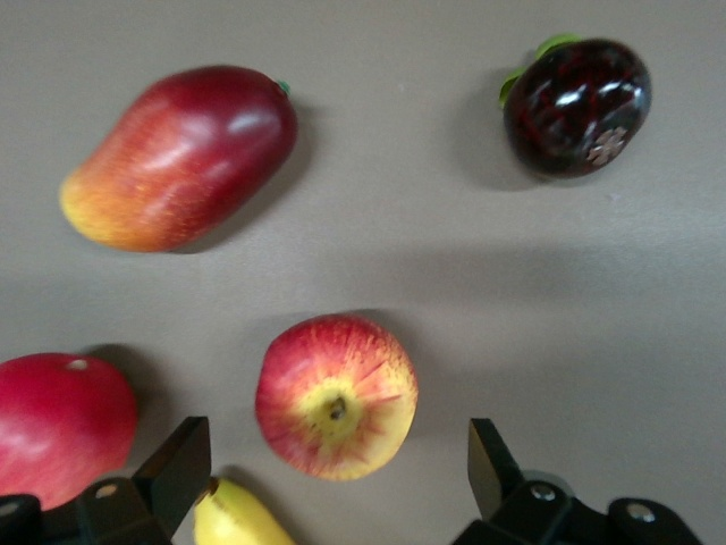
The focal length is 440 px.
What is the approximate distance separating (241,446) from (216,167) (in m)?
0.155

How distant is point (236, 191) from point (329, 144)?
0.062 metres

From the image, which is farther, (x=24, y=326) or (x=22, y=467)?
(x=24, y=326)

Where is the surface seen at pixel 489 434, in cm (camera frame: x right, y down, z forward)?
(3.8, 4.9, 13.7)

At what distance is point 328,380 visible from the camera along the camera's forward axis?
0.599 ft

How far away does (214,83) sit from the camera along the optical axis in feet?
0.629

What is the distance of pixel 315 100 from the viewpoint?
9.43 inches

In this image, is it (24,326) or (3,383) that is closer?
(3,383)

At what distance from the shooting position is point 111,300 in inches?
9.82

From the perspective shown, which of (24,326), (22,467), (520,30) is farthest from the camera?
(24,326)

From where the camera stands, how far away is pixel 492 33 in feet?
0.764

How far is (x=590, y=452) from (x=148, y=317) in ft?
0.843

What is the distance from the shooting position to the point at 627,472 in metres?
0.237

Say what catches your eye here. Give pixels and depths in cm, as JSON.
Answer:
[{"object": "apple", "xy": [337, 394], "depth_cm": 18.4}]

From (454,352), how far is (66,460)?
18.9 cm

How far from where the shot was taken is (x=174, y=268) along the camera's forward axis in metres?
0.247

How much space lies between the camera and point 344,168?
240 millimetres

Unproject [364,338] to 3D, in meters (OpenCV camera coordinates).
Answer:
(-0.001, 0.026, 0.188)
